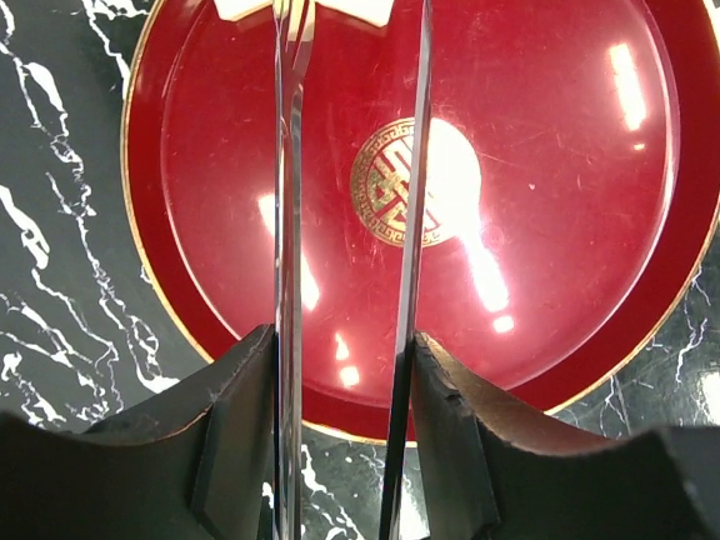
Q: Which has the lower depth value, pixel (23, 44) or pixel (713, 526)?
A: pixel (713, 526)
